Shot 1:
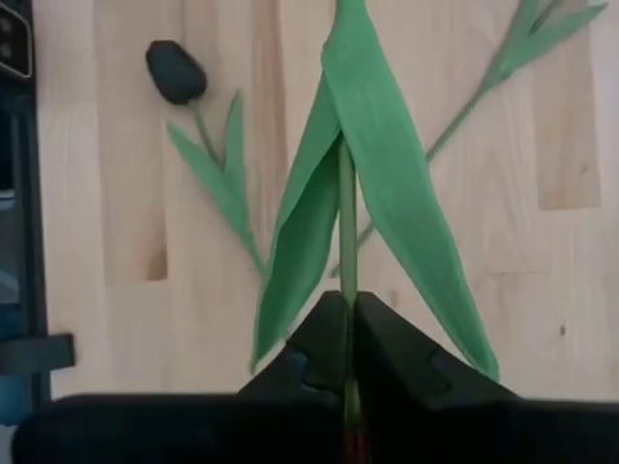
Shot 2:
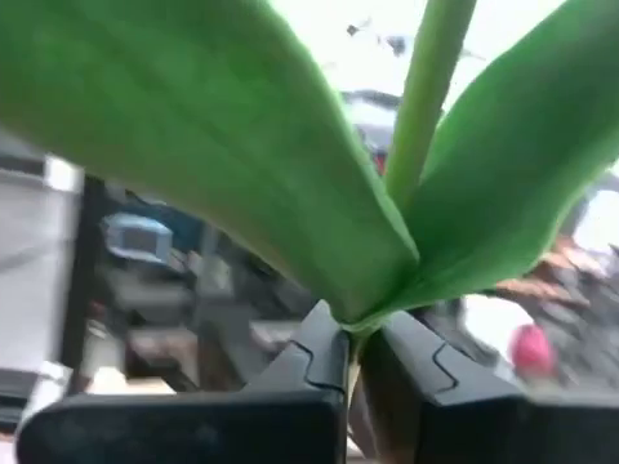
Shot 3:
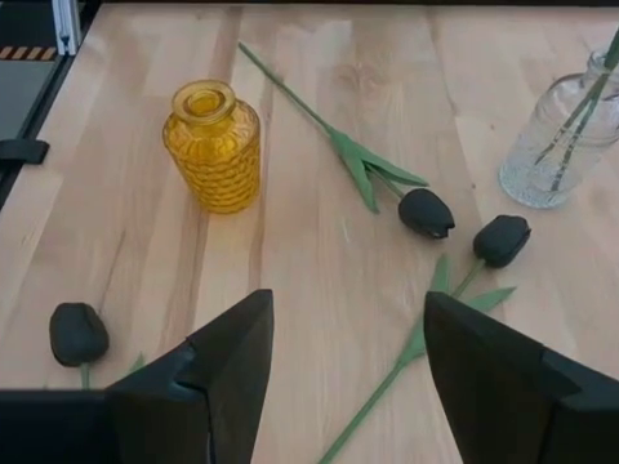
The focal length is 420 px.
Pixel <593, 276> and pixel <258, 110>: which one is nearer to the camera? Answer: pixel <593, 276>
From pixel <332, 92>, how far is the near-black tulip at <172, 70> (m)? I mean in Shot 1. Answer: 0.217
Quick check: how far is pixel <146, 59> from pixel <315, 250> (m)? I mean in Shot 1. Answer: 0.240
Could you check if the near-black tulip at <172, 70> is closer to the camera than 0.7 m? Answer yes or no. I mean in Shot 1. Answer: Yes
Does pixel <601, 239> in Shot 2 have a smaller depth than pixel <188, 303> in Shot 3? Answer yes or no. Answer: No
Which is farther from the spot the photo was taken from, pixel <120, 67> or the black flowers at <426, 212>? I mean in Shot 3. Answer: pixel <120, 67>
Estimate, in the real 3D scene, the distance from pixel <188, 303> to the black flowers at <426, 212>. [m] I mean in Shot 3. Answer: 0.194
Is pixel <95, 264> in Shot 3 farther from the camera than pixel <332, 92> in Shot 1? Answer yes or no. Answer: Yes
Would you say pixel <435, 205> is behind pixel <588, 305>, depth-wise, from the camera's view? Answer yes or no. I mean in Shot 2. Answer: No
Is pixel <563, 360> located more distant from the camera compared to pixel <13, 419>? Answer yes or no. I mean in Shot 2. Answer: Yes
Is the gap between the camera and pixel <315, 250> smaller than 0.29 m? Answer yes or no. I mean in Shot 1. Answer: Yes
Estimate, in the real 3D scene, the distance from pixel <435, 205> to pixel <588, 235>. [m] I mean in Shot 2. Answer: 3.678
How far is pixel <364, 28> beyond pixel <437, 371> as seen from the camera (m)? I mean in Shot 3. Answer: 0.411
